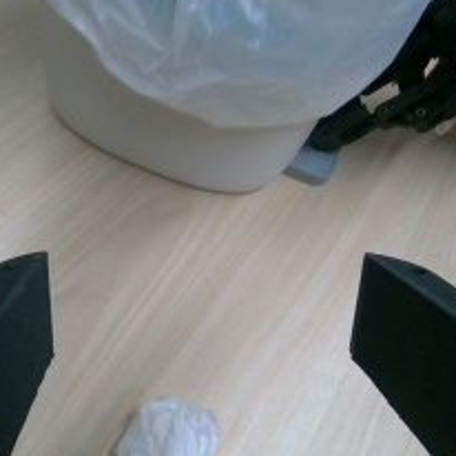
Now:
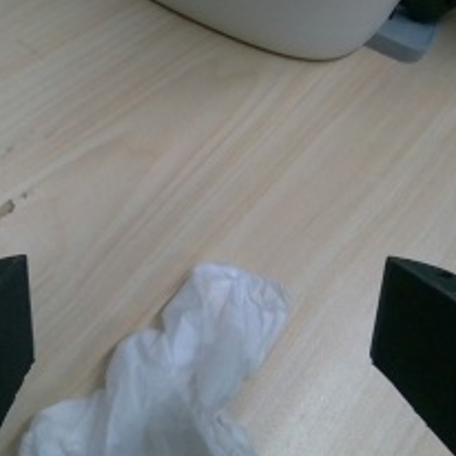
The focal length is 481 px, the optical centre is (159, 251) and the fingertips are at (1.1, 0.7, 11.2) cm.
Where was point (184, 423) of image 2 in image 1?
out of view
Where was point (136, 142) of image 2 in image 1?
[89, 288]
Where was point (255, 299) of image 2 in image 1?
[193, 425]
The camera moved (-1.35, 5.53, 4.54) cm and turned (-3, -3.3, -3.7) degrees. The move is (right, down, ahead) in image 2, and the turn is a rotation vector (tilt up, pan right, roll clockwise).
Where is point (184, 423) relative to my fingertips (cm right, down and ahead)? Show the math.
Match in image 1: out of view, so can't triangulate
Depth ≈ 15.4 cm
Right of the camera = (x − centre x) × depth ÷ focal length = (184 − 159) × 15.4 ÷ 481 = 0.8 cm
Down from the camera = (y − centre y) × depth ÷ focal length = (423 − 251) × 15.4 ÷ 481 = 5.5 cm
Offset = (right, down, depth) − fingertips = (0.8, 5.5, 15.4) − (1.1, 0.7, 11.2) = (-0.3, 4.8, 4.2) cm
Between the fingers? no
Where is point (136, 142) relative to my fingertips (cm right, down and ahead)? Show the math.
Match in image 1: (89, 288)
Lens distortion: small
Corrected for the turn = (89, 288) rotated by (3, 3.3, 3.7) degrees = (116, 259)
Shift in y = 259 − 142 = 117 px
Pixels from centre = 259 − 251 = 8 px
Depth = (focal length × move down − pixels from centre × move ahead) ÷ shift = (481 × 5.53 − 8 × 4.54) ÷ 117 = (2659.93 − 36.32) ÷ 117 = 2623.61 ÷ 117 = 22.4 cm
Right of the camera = (x − centre x) × depth ÷ focal length = (136 − 159) × 22.4 ÷ 481 = -1.1 cm
Down from the camera = (y − centre y) × depth ÷ focal length = (142 − 251) × 22.4 ÷ 481 = -5.1 cm
Offset = (right, down, depth) − fingertips = (-1.1, -5.1, 22.4) − (1.1, 0.7, 11.2) = (-2.2, -5.8, 11.2) cm
Between the fingers? no
